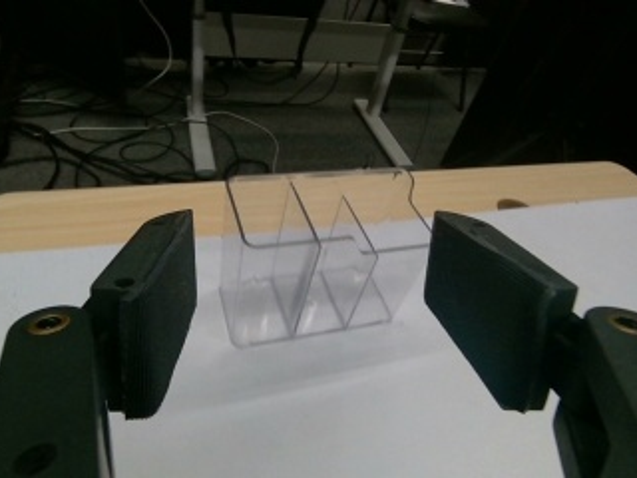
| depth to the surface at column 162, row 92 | 1724 mm |
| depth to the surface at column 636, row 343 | 68 mm |
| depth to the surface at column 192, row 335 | 294 mm |
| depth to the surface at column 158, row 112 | 1614 mm |
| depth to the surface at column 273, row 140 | 1631 mm |
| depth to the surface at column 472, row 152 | 1512 mm |
